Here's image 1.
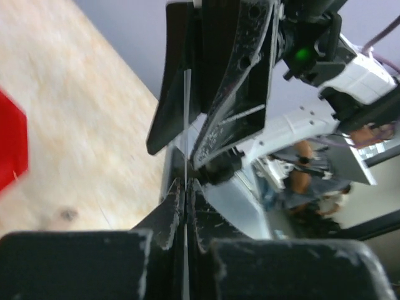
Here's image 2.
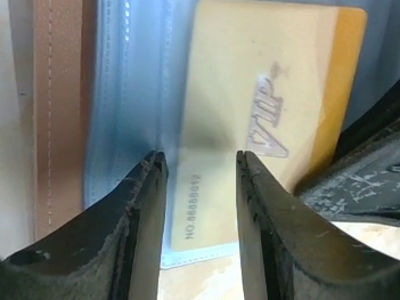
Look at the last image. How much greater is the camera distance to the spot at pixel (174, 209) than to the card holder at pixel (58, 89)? How much farther the spot at pixel (174, 209) is than the card holder at pixel (58, 89) from the camera: 2.8 centimetres.
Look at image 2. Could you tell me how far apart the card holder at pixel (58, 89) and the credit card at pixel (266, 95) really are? The 3D distance between the card holder at pixel (58, 89) and the credit card at pixel (266, 95) comes to 6.3 centimetres.
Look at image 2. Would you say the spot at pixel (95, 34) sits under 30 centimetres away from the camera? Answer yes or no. yes
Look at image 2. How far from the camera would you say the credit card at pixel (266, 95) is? The credit card at pixel (266, 95) is at a depth of 15.4 centimetres.
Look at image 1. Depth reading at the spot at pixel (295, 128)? The spot at pixel (295, 128) appears at a camera distance of 49.8 centimetres.
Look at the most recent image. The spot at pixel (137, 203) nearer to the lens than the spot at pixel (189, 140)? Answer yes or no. yes
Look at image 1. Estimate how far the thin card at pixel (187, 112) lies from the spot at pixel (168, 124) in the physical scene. The distance from the spot at pixel (168, 124) to the thin card at pixel (187, 112) is 2.5 centimetres.
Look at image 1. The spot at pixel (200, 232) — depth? The spot at pixel (200, 232) sits 7.7 centimetres from the camera.
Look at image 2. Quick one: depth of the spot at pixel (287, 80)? The spot at pixel (287, 80) has a depth from the camera of 15.5 centimetres.
